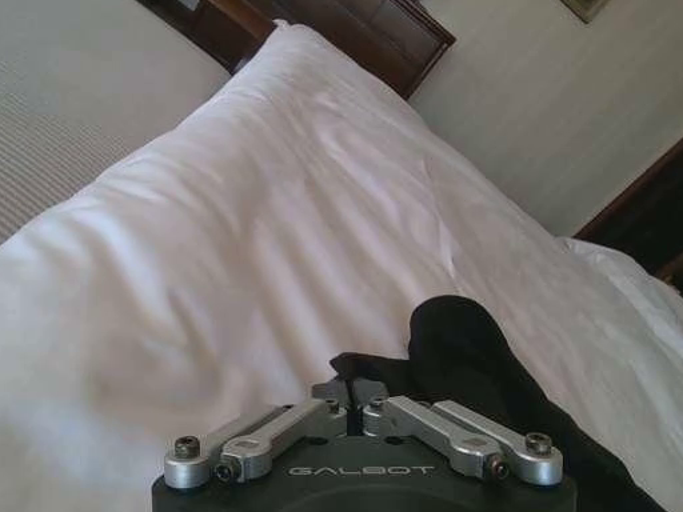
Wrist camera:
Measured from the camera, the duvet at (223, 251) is 32.3 cm away.
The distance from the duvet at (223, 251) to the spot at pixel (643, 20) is 350.8 cm.
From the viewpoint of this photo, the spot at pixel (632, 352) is 83.0 cm away.
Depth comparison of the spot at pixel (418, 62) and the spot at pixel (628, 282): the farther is the spot at pixel (418, 62).
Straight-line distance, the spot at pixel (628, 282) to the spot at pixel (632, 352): 74.4 cm.
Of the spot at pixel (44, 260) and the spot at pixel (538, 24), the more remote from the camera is the spot at pixel (538, 24).
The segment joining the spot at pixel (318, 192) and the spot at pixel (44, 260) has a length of 30.3 cm.
